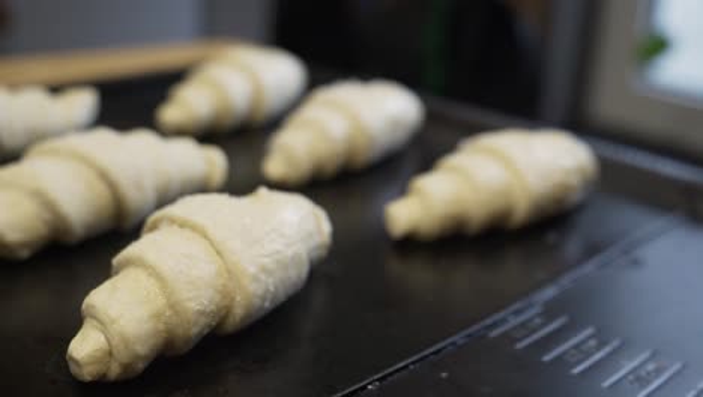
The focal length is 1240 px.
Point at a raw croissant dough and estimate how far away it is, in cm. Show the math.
Position in the image: (199, 278)
Endpoints: (66, 357), (316, 206)
Size in the image = sqrt((316 - 66)**2 + (357 - 206)**2) = 292 px
True size ~ 11.0 cm
Distance from the camera = focal length * true size / size in the image = 1240 * 11.0 / 292 = 46.7 cm
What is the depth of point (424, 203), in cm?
57.4
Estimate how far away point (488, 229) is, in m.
0.599
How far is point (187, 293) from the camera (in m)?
0.454
